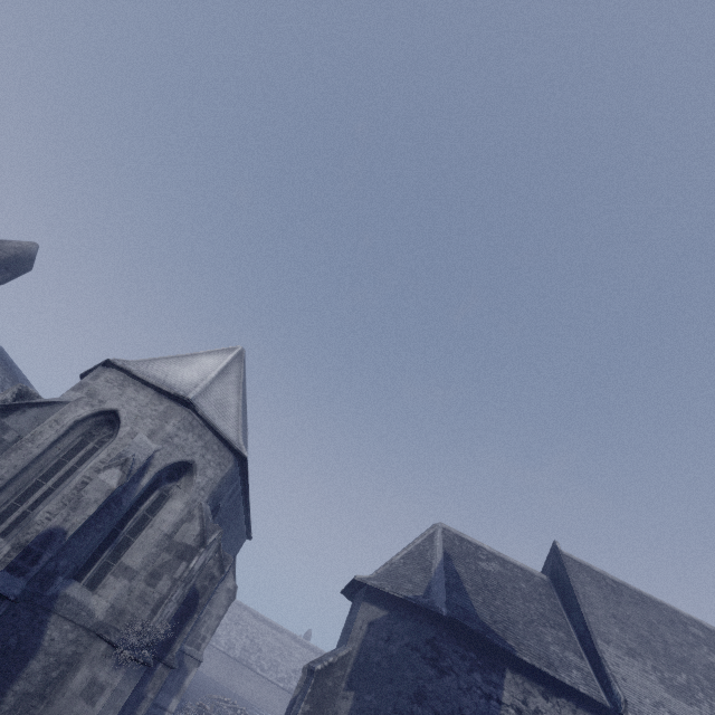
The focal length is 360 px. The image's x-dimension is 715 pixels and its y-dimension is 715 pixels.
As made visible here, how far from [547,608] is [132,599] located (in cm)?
1617

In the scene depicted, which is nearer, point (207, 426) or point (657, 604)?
point (207, 426)

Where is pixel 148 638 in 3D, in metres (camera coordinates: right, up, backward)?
(-4.81, -6.45, -8.20)

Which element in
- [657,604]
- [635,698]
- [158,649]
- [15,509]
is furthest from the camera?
[657,604]

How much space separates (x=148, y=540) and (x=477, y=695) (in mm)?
11643

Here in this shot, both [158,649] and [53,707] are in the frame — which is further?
[158,649]

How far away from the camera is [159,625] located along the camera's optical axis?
868 centimetres

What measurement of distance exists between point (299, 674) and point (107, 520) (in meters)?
59.3

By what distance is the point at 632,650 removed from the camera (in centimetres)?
1431

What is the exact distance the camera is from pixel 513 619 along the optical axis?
13.9 metres

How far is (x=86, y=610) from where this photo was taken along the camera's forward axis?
848cm

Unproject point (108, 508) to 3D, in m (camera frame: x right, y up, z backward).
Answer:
(-6.25, -3.80, -8.98)

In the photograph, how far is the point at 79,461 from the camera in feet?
31.6

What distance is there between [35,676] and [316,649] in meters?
63.0

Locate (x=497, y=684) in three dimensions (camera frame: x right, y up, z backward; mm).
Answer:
(4737, -11040, -12078)

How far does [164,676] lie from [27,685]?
3883 mm

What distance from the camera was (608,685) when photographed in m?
12.3

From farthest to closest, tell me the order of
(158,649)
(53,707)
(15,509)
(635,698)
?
(635,698)
(158,649)
(15,509)
(53,707)

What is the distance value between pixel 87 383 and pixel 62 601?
5522mm

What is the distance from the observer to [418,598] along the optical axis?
43.8 feet

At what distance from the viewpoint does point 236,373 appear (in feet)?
48.1

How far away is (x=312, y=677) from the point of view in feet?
41.2

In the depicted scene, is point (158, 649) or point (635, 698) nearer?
point (158, 649)
